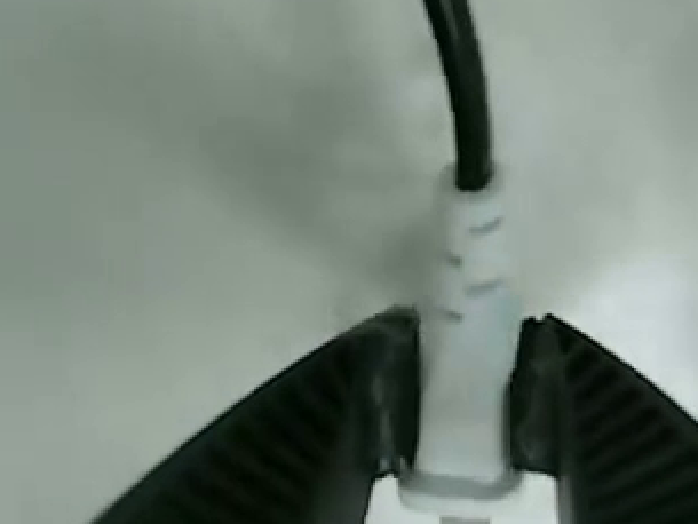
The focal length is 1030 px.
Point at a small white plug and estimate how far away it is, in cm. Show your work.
Location: (461, 479)
Opposite edges: (421, 362), (512, 371)
Size in pixels = √((512 − 421)² + (371 − 362)²) = 91 px
Real size ≈ 1.1 cm
Depth = focal length × real size ÷ size in pixels = 1030 × 1.1 ÷ 91 = 12.5 cm
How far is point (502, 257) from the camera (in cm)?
11.3
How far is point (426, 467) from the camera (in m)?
0.120
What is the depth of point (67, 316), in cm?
12.6
